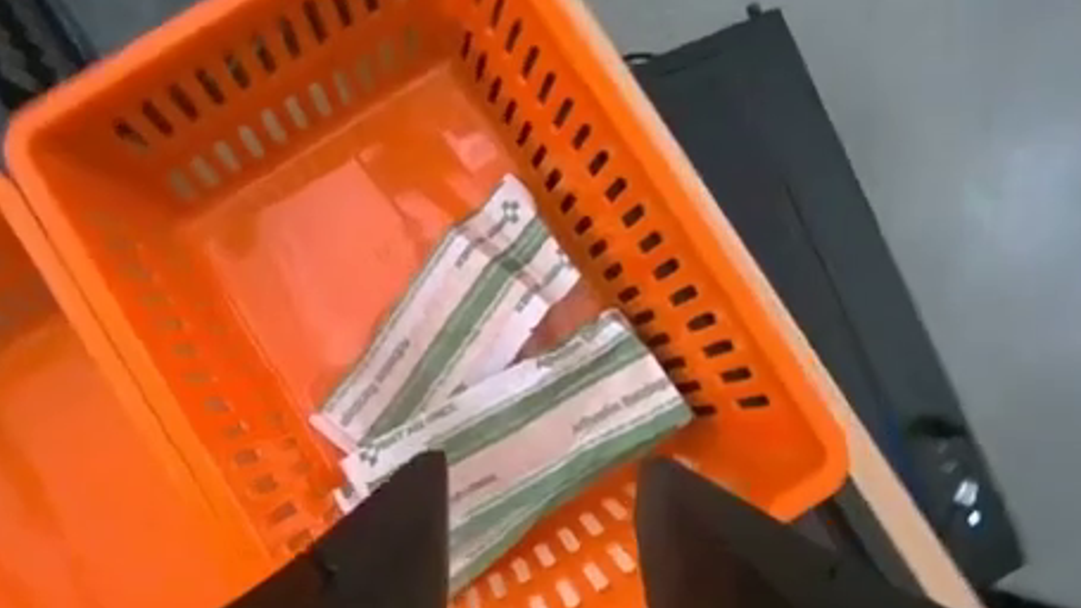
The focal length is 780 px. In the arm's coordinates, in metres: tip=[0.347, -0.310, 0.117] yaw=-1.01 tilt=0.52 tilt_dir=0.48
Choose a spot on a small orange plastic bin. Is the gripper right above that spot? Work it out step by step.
Small orange plastic bin: pixel (704, 340)
Going straight down, the gripper lands at: (493, 508)
Offset right in the image ≈ 0.046 m
Offset up in the image ≈ 0.039 m
Image right, in the arm's axes = (cos(yaw), sin(yaw)) = (cos(-1.01), sin(-1.01)) = (0.532, -0.847)
Image up, in the arm's axes = (-sin(yaw), cos(yaw)) = (0.847, 0.532)
Move = offset right × image right + offset up × image up = 0.046 × (0.532, -0.847) + 0.039 × (0.847, 0.532) = (0.058, -0.018) m
Target = tip + move = (0.347, -0.310) + (0.058, -0.018) = (0.405, -0.328) m
Length of the move = √(0.058² + (-0.018)²) = 0.061 m
Lined up (within 0.02 m)? 0.061 ≥ 0.02, so no
